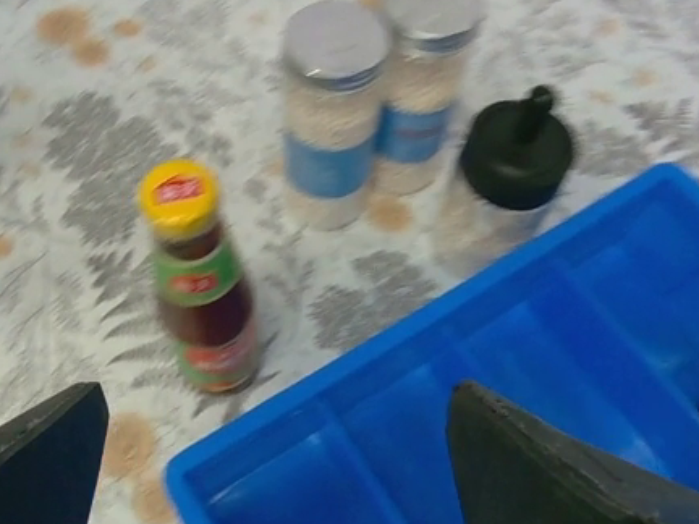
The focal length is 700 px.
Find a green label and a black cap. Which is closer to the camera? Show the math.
Green label: pixel (196, 283), depth ≈ 31.6 cm
Black cap: pixel (520, 143), depth ≈ 38.3 cm
Depths: 31.6 < 38.3
Answer: green label
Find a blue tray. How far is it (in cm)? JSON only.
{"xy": [644, 308], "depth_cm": 45.8}
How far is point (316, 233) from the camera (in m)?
0.49
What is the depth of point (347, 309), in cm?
46.6
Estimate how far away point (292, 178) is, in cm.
45.4
